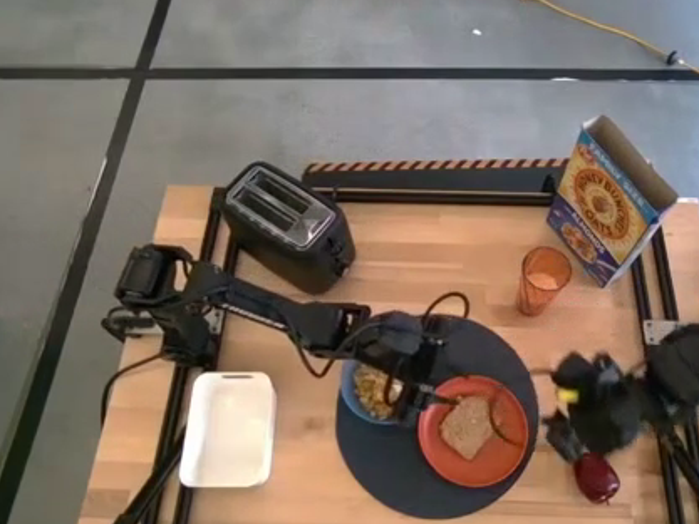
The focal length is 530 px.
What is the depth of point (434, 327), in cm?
84.5
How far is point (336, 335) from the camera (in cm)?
76.0
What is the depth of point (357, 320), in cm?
76.9
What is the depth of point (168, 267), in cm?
71.0
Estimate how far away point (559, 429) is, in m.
0.750
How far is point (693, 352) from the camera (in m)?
0.644
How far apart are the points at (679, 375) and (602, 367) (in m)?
0.183
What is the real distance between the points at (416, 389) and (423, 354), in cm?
7.2
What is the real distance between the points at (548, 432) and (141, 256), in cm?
59.9
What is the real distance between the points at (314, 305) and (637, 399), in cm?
44.7
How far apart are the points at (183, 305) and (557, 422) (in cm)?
53.5
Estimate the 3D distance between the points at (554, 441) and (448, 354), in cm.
20.5
